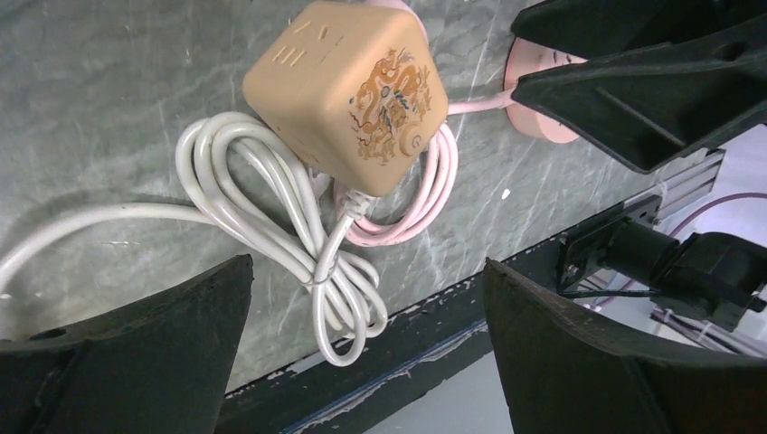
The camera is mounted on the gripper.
* **gripper tip distance to the tan cube socket near (345, 90) (centimetres):** 6
* **range to the round pink socket near (534, 58) from gripper tips (centimetres):** 21
